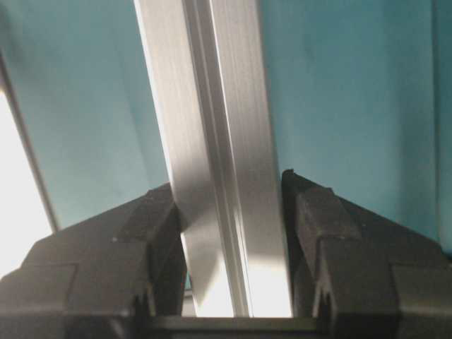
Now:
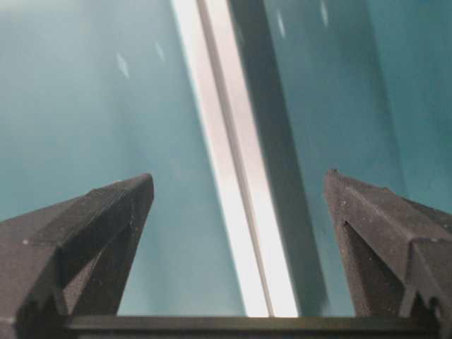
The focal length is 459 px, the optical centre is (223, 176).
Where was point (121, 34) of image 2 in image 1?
out of view
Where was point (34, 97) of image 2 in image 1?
out of view
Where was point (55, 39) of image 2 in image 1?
out of view
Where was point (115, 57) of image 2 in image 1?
out of view
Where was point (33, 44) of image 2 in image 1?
out of view
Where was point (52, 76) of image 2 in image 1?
out of view
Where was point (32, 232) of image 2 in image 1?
on the gripper
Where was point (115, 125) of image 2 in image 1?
out of view
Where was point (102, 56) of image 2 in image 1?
out of view
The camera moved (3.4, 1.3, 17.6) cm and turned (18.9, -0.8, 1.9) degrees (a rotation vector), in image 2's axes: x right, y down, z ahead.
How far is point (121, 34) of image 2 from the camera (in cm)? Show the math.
In image 1: out of view, so can't triangulate
Depth ≈ 30.7 cm
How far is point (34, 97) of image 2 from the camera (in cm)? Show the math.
In image 1: out of view, so can't triangulate
Depth ≈ 32.4 cm
